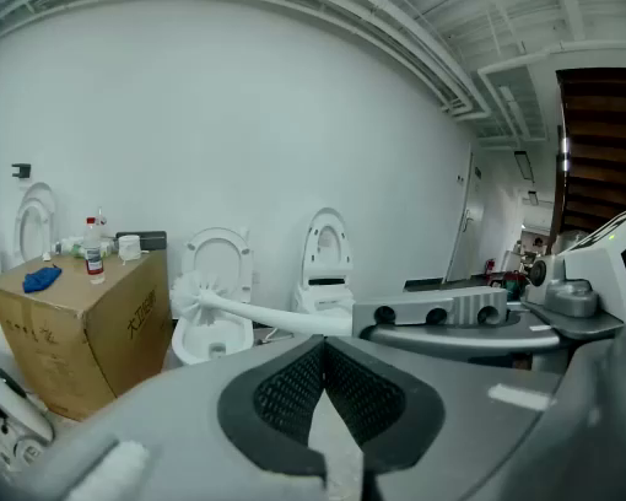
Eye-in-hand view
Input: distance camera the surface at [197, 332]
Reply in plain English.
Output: By my estimate, the surface at [197, 332] is 813 mm from the camera.
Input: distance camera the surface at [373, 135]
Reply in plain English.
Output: By my estimate, the surface at [373, 135] is 1397 mm from the camera.
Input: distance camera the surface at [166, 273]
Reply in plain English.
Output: By my estimate, the surface at [166, 273] is 1000 mm from the camera.
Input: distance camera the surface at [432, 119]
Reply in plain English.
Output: By my estimate, the surface at [432, 119] is 1648 mm from the camera.
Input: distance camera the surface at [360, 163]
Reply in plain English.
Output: By my estimate, the surface at [360, 163] is 1406 mm from the camera.
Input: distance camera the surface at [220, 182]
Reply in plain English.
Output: By my estimate, the surface at [220, 182] is 1043 mm from the camera.
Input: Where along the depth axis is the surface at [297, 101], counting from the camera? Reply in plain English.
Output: The estimated depth of the surface at [297, 101] from the camera is 1097 mm.
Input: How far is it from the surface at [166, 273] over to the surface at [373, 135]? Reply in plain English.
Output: The vector from the surface at [166, 273] to the surface at [373, 135] has a length of 1880 mm.
